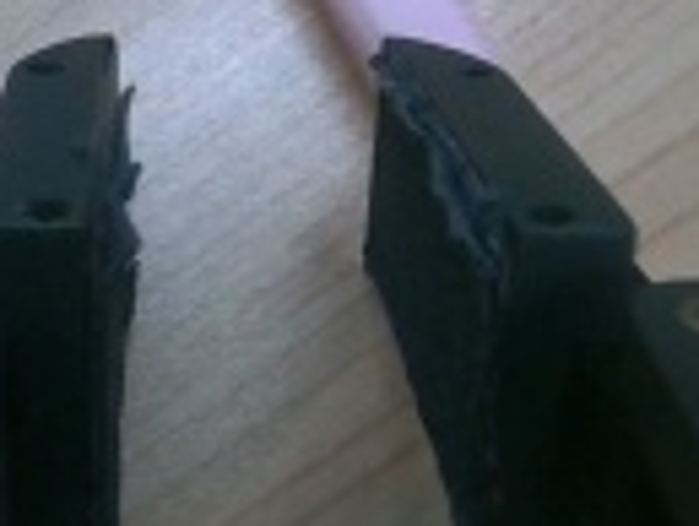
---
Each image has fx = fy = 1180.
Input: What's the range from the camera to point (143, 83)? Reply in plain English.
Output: Depth: 4.6 inches.
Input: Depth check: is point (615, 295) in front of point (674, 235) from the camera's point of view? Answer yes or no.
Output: yes
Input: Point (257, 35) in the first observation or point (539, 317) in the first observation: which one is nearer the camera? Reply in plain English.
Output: Point (539, 317) in the first observation is nearer.
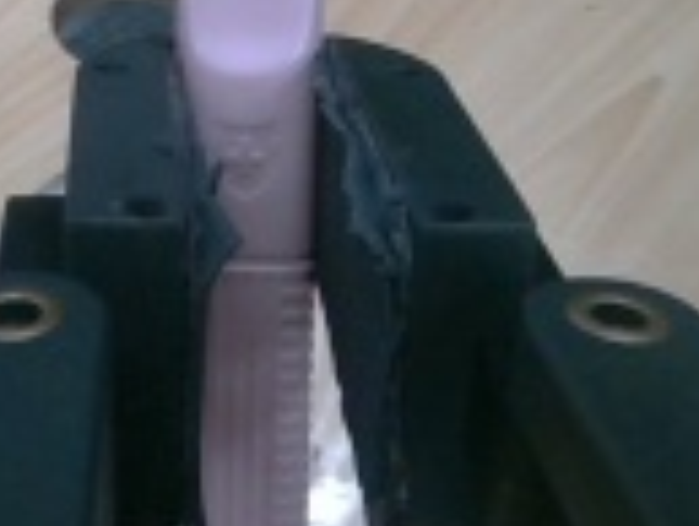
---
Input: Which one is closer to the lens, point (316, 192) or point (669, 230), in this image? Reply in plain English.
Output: Point (316, 192) sits closer.
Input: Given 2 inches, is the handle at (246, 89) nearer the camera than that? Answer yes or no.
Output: no
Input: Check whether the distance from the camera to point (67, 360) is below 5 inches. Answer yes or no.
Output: yes
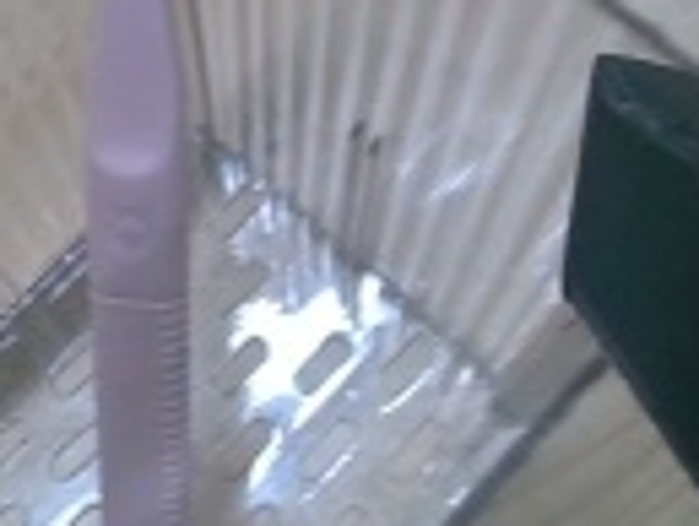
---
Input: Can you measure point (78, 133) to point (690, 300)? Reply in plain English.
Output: Roughly 4.5 inches in a straight line.
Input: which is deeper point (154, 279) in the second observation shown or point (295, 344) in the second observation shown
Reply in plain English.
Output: Looks like point (295, 344) in the second observation shown.
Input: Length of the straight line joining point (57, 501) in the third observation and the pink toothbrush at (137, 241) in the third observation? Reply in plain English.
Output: Around 3.4 inches.
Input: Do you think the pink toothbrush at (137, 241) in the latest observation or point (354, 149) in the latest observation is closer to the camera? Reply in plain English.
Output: The pink toothbrush at (137, 241) in the latest observation is the nearer one.
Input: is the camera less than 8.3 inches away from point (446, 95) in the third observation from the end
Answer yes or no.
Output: yes
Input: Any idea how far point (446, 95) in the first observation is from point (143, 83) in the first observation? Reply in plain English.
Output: Around 1.5 inches, point to point.
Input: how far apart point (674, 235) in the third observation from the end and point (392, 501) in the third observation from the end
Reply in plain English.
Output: Around 1.6 inches.
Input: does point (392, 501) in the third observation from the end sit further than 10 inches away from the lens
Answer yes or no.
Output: no
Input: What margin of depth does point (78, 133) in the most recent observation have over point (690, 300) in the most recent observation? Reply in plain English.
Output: Estimated 3.5 inches.
